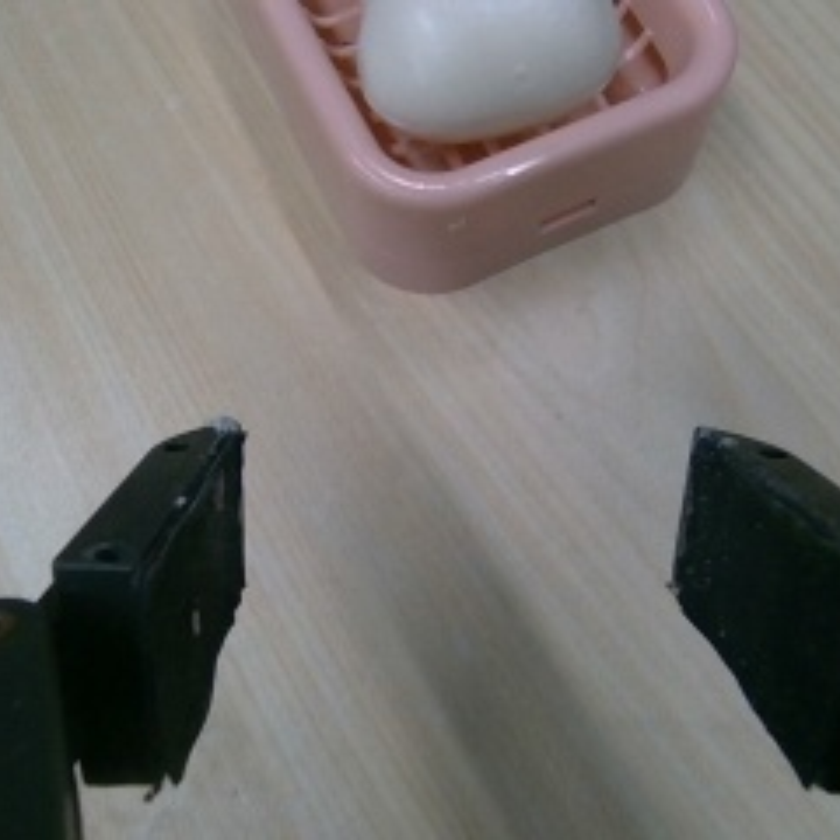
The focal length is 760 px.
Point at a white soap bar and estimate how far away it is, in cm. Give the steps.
Position in the image: (477, 68)
Edge pixels: (362, 71), (614, 71)
Size in the image = 614 − 362 = 252 px
Physical size ≈ 4.8 cm
Distance = focal length × physical size / size in the image = 760 × 4.8 / 252 = 14.5 cm
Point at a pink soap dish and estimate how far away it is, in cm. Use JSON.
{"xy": [446, 211], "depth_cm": 14.4}
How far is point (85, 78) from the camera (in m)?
0.195
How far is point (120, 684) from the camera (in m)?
0.068
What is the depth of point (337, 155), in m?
0.149
